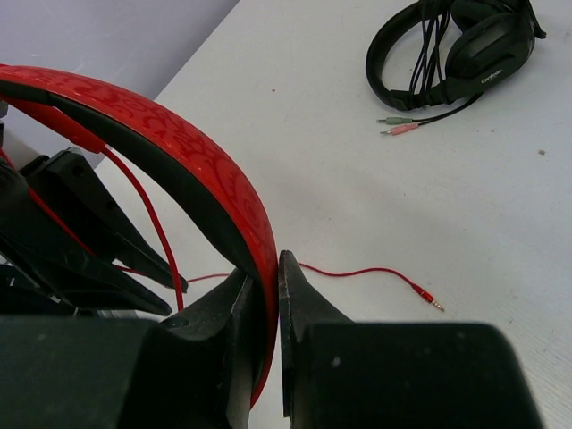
- Estimate depth: the point at (506, 164). Answer in centimeters.
- 37.6 cm from the camera.
- Estimate depth: the point at (279, 147). Answer in centimeters.
- 54.3 cm from the camera.
- Estimate depth: the point at (227, 285). Answer in centimeters.
- 10.9 cm from the camera.
- Estimate depth: the point at (449, 248). Answer in centimeters.
- 36.8 cm from the camera.
- Estimate depth: the point at (533, 266). Answer in centimeters.
- 32.6 cm from the camera.
- Estimate depth: the point at (539, 193). Answer in centimeters.
- 34.9 cm from the camera.
- how far away is the point at (534, 249) from the point at (449, 248)
Answer in centimeters.
- Looks like 7.5 cm.
